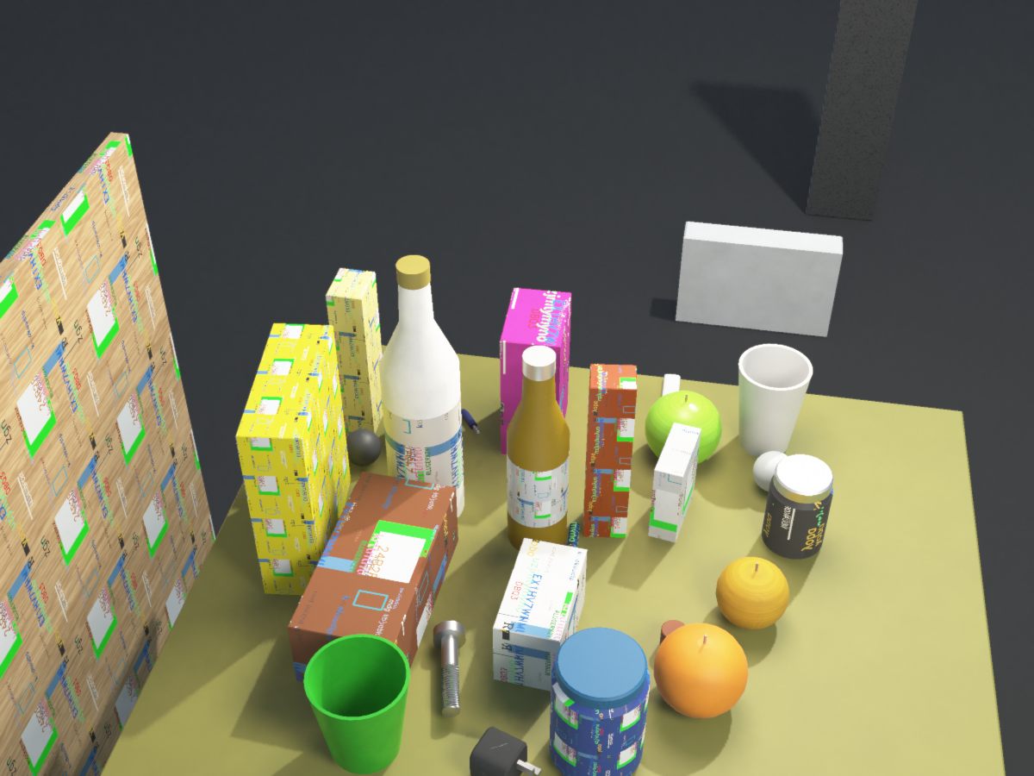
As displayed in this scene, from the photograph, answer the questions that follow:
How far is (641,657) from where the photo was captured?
1.056 metres

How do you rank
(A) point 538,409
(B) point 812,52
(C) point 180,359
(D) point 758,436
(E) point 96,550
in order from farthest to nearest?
(B) point 812,52 → (C) point 180,359 → (E) point 96,550 → (D) point 758,436 → (A) point 538,409

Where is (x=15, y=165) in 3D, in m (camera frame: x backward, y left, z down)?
(-3.335, 1.279, -0.566)

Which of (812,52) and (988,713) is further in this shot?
(812,52)

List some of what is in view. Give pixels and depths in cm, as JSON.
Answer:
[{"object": "bottle", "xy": [538, 456], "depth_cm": 121.8}, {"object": "cup", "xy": [769, 404], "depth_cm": 135.3}]

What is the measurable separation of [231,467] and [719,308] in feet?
3.512

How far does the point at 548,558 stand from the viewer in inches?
47.41

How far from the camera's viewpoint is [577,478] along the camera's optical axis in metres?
1.389

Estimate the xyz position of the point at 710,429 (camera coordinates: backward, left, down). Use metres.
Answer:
(-1.361, -0.201, 0.043)

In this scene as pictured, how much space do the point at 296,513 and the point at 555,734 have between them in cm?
30.8

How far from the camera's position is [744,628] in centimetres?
121.7

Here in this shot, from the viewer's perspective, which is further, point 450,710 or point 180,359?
point 180,359

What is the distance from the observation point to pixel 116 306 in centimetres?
147.1

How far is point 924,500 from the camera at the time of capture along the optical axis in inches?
53.68

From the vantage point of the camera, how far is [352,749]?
42.54 inches

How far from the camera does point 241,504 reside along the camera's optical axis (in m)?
1.359

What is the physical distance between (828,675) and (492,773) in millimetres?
328

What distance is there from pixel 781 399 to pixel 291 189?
84.14 inches
